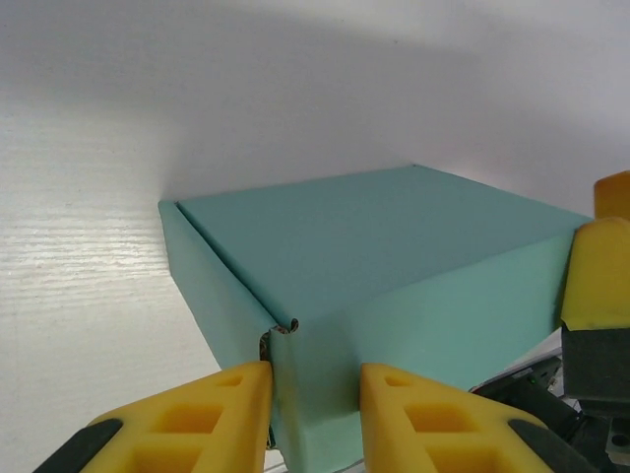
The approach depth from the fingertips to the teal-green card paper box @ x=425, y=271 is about 2.3cm.
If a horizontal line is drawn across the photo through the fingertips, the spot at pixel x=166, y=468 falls below it.
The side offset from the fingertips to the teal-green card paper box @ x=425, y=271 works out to 2.9cm to the right.
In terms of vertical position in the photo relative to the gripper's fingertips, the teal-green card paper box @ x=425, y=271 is further up.
